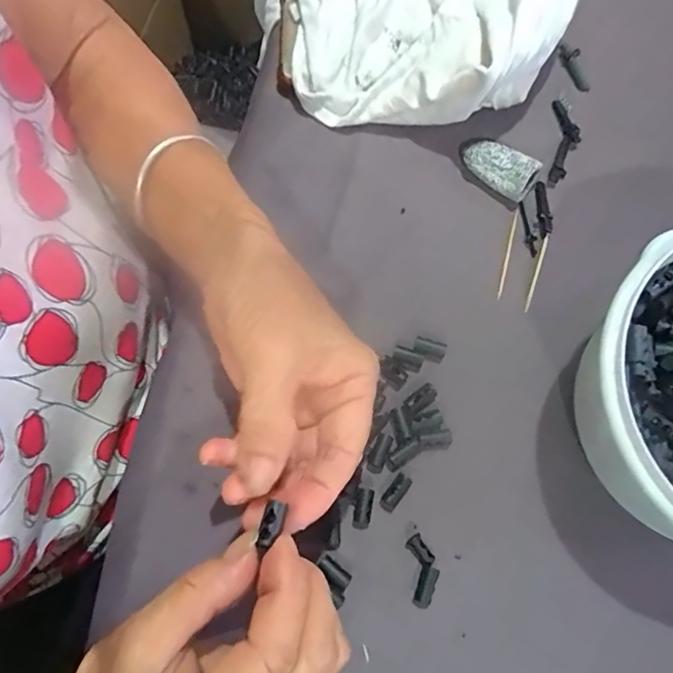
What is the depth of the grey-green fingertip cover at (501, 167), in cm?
32.8
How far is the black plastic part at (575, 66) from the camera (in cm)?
35.6
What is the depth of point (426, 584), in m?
0.27
